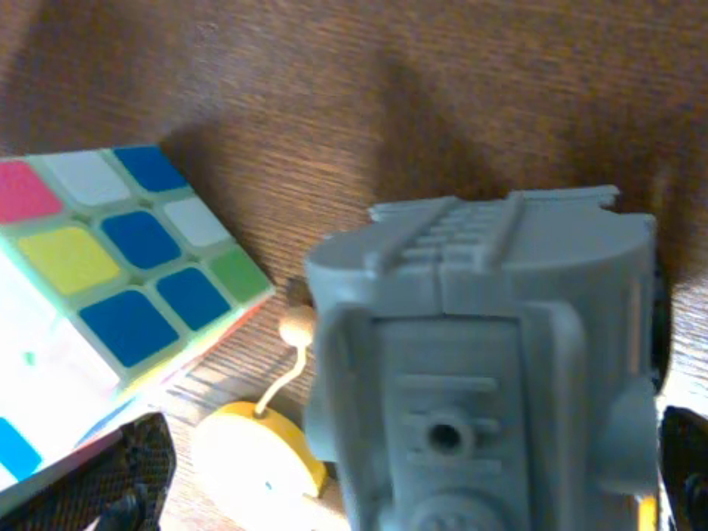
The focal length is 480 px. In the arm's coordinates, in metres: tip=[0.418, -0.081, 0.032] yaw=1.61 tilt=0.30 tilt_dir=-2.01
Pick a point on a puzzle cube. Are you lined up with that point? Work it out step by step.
Puzzle cube: pixel (98, 278)
Spot straight below the gripper: (443, 347)
Offset right in the picture: about -0.067 m
Offset up in the picture: about 0.028 m
Picture right, in the arm's axes = (cos(yaw), sin(yaw)) = (cos(1.61), sin(1.61)) = (-0.039, 0.999)
Picture up, in the arm's axes = (-sin(yaw), cos(yaw)) = (-0.999, -0.039)
Move = offset right * picture right + offset up * picture up = -0.067 * (-0.039, 0.999) + 0.028 * (-0.999, -0.039) = (-0.025, -0.068) m
Target = tip + move = (0.418, -0.081) + (-0.025, -0.068) = (0.393, -0.149) m
Distance to move = sqrt((-0.025)^2 + (-0.068)^2) = 0.072 m
Lined up (within 0.02 m)? 0.072 >= 0.02, so no
